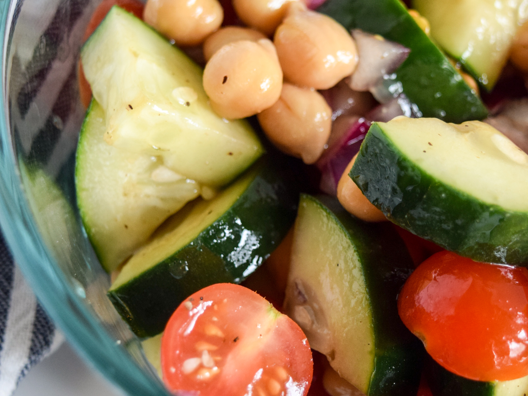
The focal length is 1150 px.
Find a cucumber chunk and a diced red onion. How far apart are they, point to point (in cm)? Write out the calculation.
Cucumber chunk: at (469, 191), depth ≈ 16.6 cm
Diced red onion: at (340, 150), depth ≈ 19.9 cm
Difference across the image ≈ 1.9 cm
Depth difference = 19.9 - 16.6 = 3.3 cm
Straight-line distance = sqrt(difference across the image^2 + depth difference^2) = sqrt(1.9^2 + 3.3^2) = 3.8 cm
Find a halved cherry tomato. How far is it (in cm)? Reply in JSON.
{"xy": [478, 317], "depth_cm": 16.8}
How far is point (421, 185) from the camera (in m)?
0.166
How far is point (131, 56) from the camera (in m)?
0.190
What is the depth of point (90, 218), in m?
0.192
